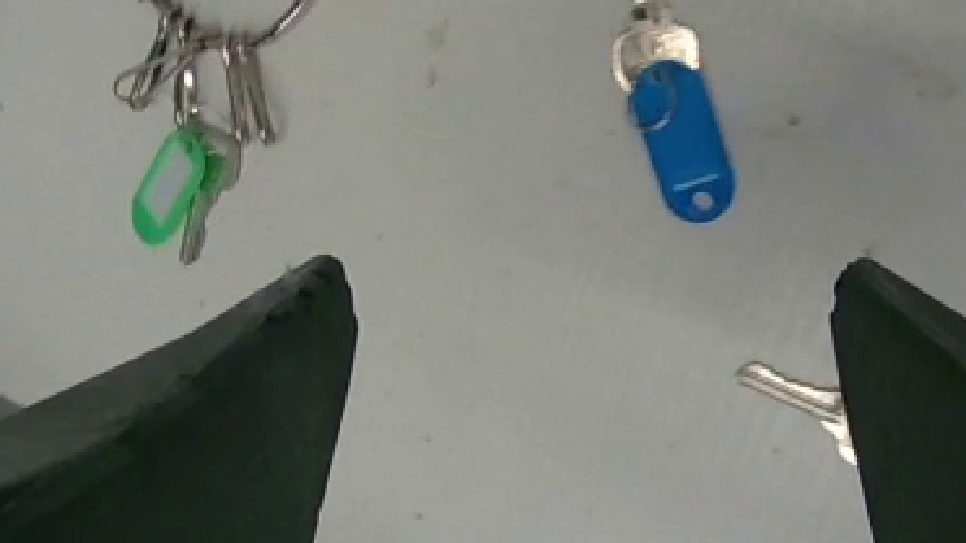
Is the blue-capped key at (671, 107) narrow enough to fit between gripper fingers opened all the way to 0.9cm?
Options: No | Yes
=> No
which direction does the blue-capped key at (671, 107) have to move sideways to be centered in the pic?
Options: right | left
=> left
